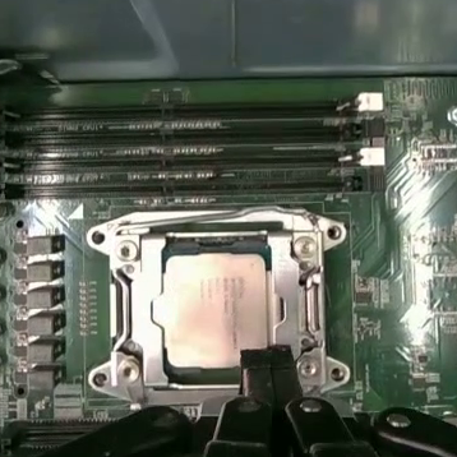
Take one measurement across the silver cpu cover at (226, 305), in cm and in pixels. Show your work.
Actual size ≈ 8.2 cm
Edge pixels: (112, 308), (324, 303)
Size in pixels = √((324 − 112)² + (308 − 303)²) = 212 px
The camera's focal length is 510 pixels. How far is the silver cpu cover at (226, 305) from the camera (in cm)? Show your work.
Distance = focal length × actual size ÷ size in pixels = 510 × 8.2 ÷ 212 = 19.7 cm
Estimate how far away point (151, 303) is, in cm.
19.5
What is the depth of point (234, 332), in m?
0.193
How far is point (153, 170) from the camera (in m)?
0.202
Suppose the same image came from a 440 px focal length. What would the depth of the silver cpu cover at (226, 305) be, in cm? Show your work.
Distance = focal length × actual size ÷ size in pixels = 440 × 8.2 ÷ 212 = 17.0 cm
